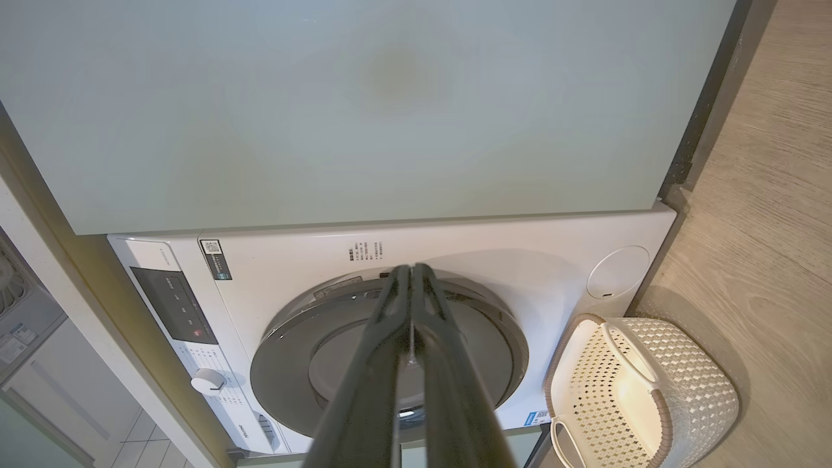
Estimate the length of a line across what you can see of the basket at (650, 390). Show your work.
Actual size ≈ 30.2 cm
Opposite edges: (545, 390), (735, 390)
Apparent size = 735 - 545 = 190 px
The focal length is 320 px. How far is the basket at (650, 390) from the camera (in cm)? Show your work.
Depth = focal length × actual size / apparent size = 320 × 30.2 / 190 = 50.9 cm
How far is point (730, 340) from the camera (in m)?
0.40
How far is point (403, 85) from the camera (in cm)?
31.6
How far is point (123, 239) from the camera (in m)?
0.38
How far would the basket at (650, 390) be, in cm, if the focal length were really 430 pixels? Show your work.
Depth = focal length × actual size / apparent size = 430 × 30.2 / 190 = 68.3 cm
